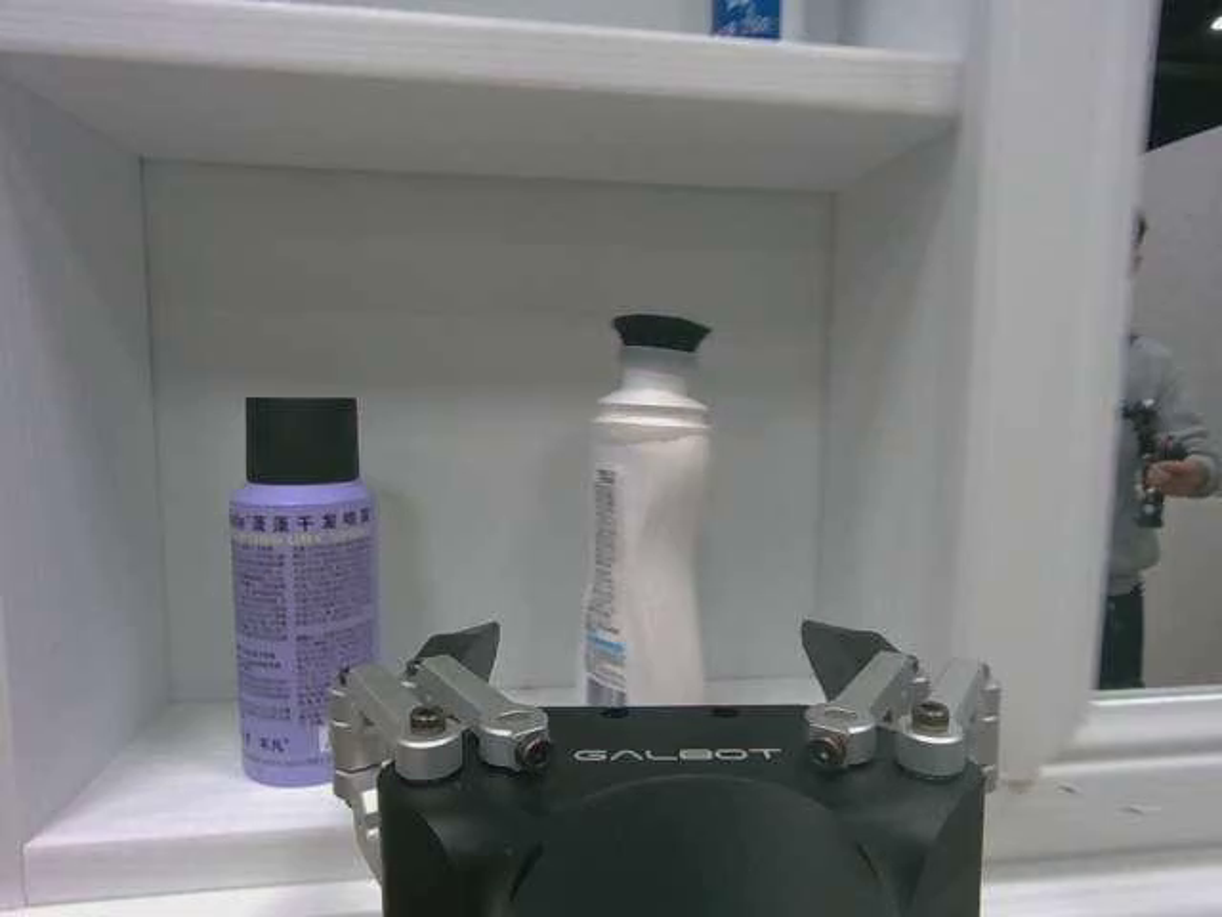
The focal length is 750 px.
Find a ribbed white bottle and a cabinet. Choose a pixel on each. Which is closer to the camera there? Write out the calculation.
Ribbed white bottle: at (648, 518), depth ≈ 23.2 cm
Cabinet: at (480, 65), depth ≈ 19.7 cm
Depths: 19.7 < 23.2
Closer to the camera: cabinet
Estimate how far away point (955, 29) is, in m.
0.22
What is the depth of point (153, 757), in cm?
25.0
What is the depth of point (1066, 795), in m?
0.22
